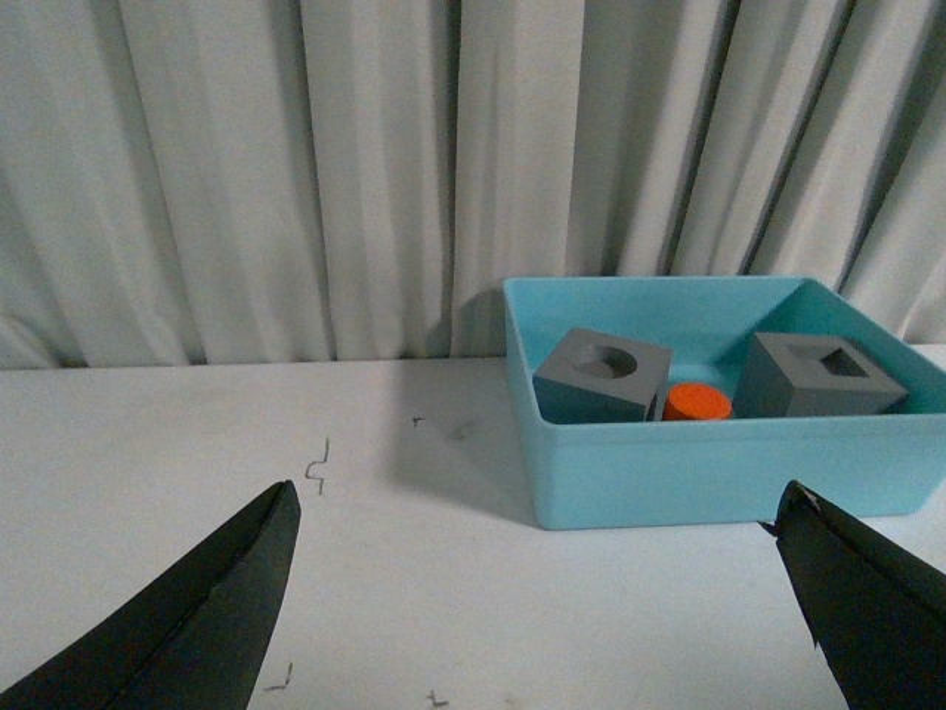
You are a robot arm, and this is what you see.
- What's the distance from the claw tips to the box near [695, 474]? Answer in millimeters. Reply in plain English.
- The gap from the gripper tips to the box near [695, 474] is around 337 millimeters.
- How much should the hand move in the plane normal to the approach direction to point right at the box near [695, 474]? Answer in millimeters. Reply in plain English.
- In gripper coordinates, pointing the fingers straight at the box near [695, 474] calls for a shift of 144 millimeters to the right and 197 millimeters down.
